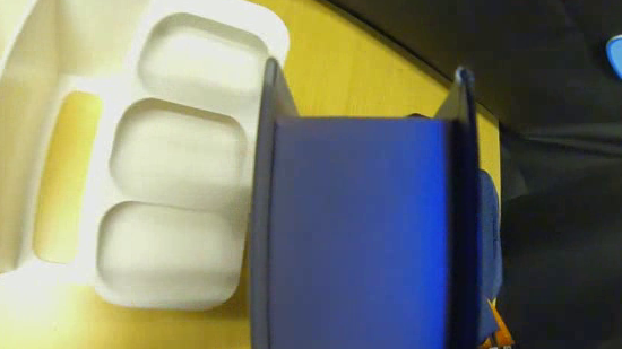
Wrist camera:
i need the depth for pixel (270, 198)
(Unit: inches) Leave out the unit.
2.9
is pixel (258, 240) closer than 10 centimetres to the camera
yes
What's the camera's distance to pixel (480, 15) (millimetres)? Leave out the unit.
415
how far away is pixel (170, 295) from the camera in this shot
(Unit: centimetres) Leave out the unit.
20.5
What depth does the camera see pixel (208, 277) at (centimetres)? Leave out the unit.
22.2
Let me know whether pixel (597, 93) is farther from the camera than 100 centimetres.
no
